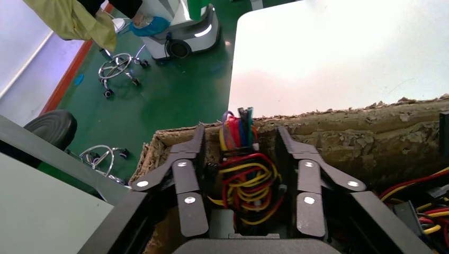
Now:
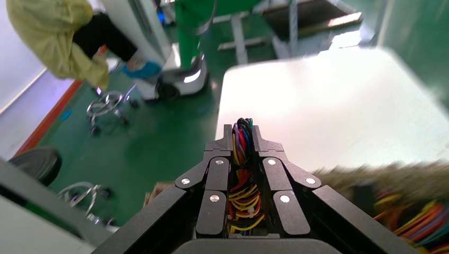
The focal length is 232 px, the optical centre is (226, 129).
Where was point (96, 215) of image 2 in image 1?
[116, 176]
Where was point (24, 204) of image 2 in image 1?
[37, 166]
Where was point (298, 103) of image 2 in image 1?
[326, 49]
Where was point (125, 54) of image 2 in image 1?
[129, 9]
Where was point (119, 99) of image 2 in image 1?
[129, 60]
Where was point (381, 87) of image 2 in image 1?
[433, 22]
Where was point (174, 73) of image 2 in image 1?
[183, 28]
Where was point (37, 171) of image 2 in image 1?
[54, 134]
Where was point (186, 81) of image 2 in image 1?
[196, 36]
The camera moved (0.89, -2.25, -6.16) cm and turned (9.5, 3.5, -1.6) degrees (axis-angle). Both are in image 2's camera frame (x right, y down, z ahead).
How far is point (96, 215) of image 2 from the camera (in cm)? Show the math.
In image 1: (116, 176)
Lens distortion: small
Without the rotation = (116, 176) rotated by (-9.5, -3.5, 1.6) degrees = (90, 217)
Parallax in x = 90 - 96 = -6 px, too small to triangulate
Depth by eye ≈ 152.9 cm
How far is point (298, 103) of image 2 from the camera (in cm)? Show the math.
In image 1: (326, 49)
Lens distortion: small
Without the rotation = (326, 49) rotated by (-9.5, -3.5, 1.6) degrees = (308, 94)
Parallax in x = 308 - 298 = 10 px
Pixels from centre = 308 - 226 = 82 px
Depth = (focal length × move right - pixels from centre × move ahead) / parallax = (232 × 0.89 - 82 × (-6.16)) / 10 = (206.48 - (-505.12)) / 10 = 711.6 / 10 = 71.2 cm
